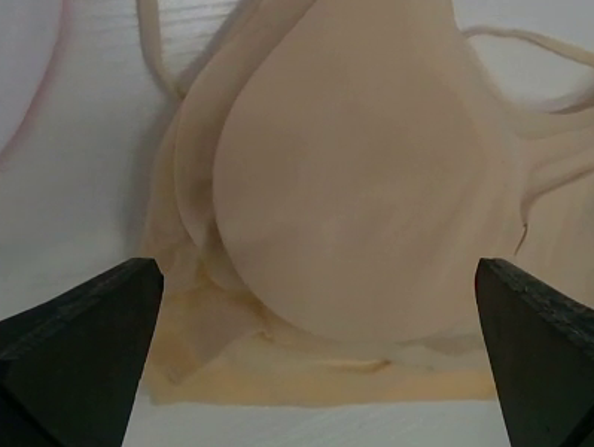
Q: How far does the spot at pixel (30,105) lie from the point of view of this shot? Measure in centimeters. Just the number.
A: 18.2
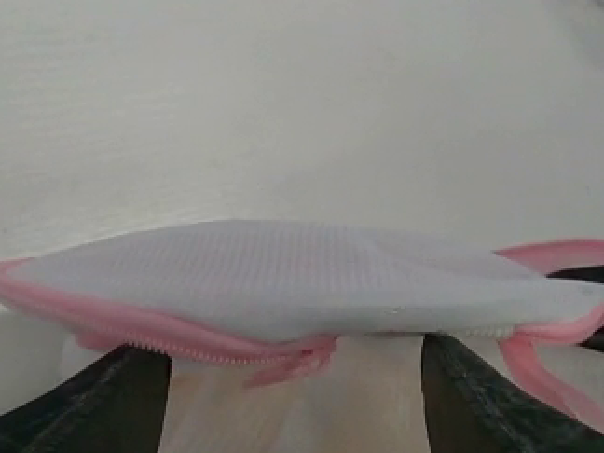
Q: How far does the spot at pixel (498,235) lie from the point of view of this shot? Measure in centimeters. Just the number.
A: 42.5
